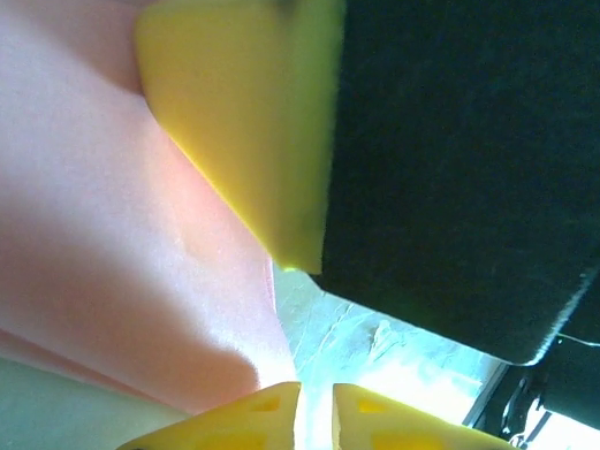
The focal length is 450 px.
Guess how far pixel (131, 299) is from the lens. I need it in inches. Approximately 3.0 in
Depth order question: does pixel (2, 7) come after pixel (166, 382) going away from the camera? No
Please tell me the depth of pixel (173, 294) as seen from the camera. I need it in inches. Approximately 3.2 in
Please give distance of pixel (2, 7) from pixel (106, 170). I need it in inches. Approximately 0.9 in
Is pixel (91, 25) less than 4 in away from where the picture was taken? Yes
